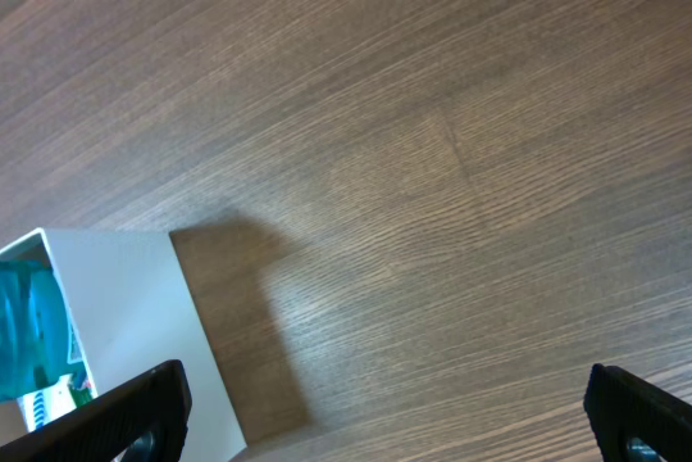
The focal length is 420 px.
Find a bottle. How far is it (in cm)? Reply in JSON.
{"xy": [33, 338], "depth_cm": 23.0}
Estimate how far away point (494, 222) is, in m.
0.29
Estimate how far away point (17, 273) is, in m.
0.23
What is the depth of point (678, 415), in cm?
6.9
